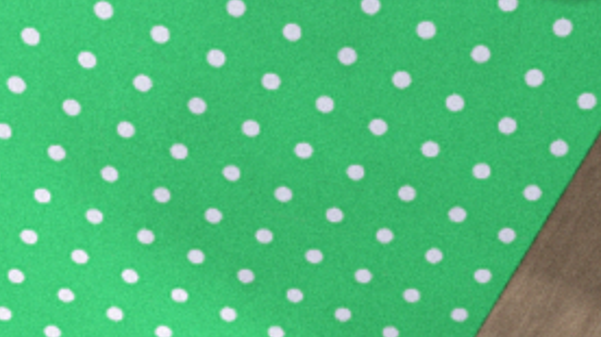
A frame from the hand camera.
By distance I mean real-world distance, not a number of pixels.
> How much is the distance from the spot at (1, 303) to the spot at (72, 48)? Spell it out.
one hundred fifty-nine millimetres
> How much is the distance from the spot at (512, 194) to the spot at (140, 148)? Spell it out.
one hundred eighty-one millimetres
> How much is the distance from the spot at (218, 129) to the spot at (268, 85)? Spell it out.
thirty-five millimetres
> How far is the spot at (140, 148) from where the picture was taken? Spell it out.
five hundred thirty-seven millimetres
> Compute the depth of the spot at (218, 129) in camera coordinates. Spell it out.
five hundred twenty-five millimetres
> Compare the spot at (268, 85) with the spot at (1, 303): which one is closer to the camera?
the spot at (268, 85)
